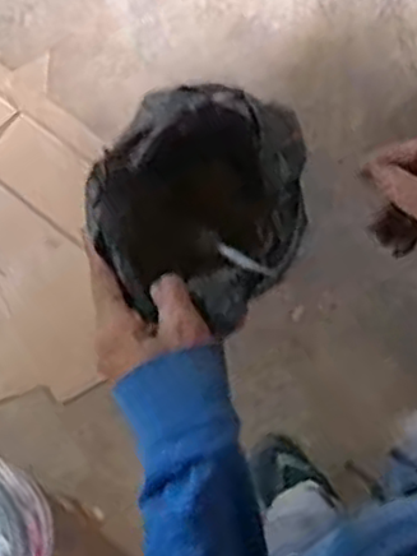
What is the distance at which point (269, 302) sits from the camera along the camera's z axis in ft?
4.993

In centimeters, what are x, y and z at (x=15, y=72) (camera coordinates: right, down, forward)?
(-38.7, -41.4, 163.3)

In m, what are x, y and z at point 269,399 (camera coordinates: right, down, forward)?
(0.109, 0.216, 1.503)

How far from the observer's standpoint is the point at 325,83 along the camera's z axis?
159.7 cm

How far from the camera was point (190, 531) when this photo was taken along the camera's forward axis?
0.425 m

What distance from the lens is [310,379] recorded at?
1.519m

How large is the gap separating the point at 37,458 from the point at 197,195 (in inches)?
42.76

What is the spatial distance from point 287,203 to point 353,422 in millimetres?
1076

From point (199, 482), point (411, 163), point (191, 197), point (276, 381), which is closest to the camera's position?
point (199, 482)

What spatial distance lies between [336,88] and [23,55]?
630 mm

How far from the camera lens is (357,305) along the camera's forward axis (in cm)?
151.9

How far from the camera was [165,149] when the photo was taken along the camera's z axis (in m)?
0.564

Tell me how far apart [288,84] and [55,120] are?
1.520 ft

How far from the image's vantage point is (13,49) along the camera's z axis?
1644mm

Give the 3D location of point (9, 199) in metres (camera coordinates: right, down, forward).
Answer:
(-0.383, -0.151, 1.582)

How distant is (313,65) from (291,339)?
54.0 centimetres

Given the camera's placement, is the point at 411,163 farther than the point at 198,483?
Yes

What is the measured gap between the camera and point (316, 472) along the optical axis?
4.822 feet

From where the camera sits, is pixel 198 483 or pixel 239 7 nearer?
pixel 198 483

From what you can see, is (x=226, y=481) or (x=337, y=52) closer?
(x=226, y=481)

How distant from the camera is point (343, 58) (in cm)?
161.2

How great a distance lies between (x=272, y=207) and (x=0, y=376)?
44.47 inches

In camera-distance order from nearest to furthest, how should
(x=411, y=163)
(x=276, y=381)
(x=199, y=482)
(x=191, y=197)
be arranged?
(x=199, y=482), (x=411, y=163), (x=191, y=197), (x=276, y=381)
